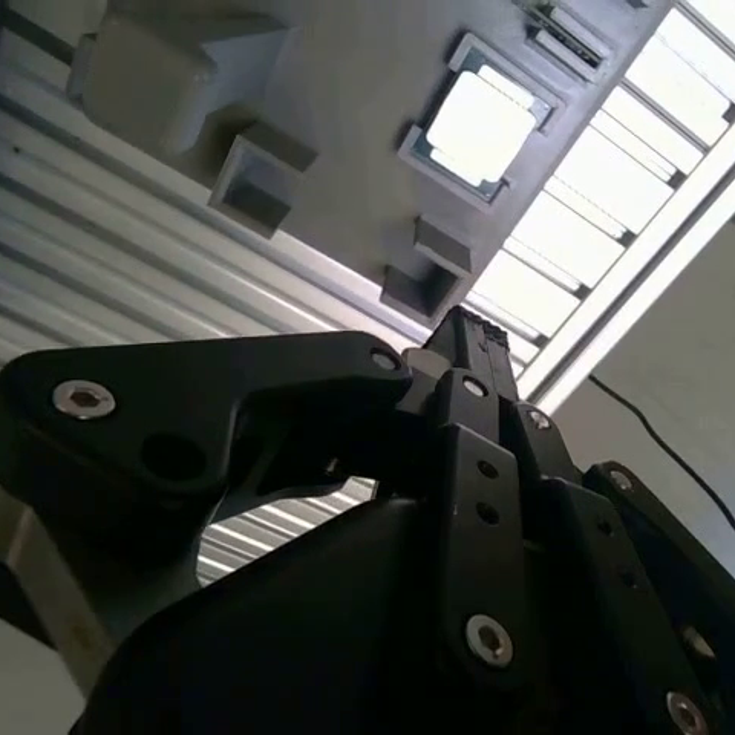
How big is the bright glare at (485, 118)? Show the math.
Actual span ≈ 4.9 cm
Edge pixels: (452, 172), (509, 81)
Span in pixels = √((509 - 452)² + (172 - 81)²) = 107 px
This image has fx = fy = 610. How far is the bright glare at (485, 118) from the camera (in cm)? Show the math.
Depth = focal length · actual span / span in pixels = 610 · 4.9 / 107 = 27.9 cm
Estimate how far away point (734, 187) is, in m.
0.325
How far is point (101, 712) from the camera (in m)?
0.050
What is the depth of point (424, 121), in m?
0.300
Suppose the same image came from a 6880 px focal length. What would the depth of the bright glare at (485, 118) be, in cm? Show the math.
Depth = focal length · actual span / span in pixels = 6880 · 4.9 / 107 = 315.1 cm
